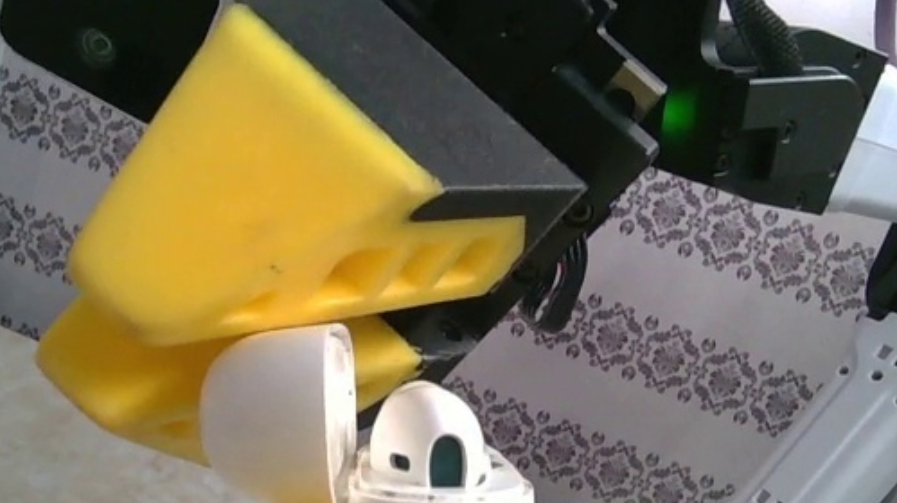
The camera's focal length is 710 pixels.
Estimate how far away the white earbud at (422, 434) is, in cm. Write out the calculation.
Physical size ≈ 1.2 cm
Opposite edges: (371, 434), (482, 434)
Apparent size = 482 - 371 = 111 px
Distance from the camera = focal length · physical size / apparent size = 710 · 1.2 / 111 = 7.7 cm
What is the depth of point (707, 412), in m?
0.705
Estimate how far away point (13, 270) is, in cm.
78.5
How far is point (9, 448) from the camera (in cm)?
54.6
